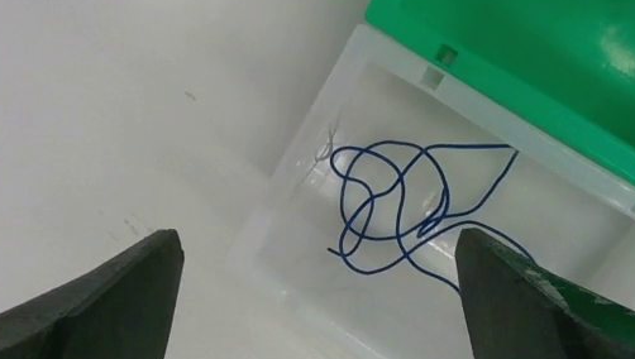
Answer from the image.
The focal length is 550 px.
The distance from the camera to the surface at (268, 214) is 0.305m.
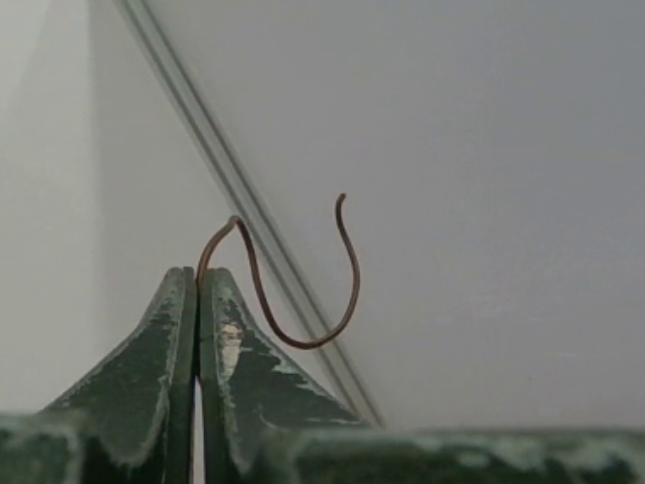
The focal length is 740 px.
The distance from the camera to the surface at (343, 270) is 0.908m.
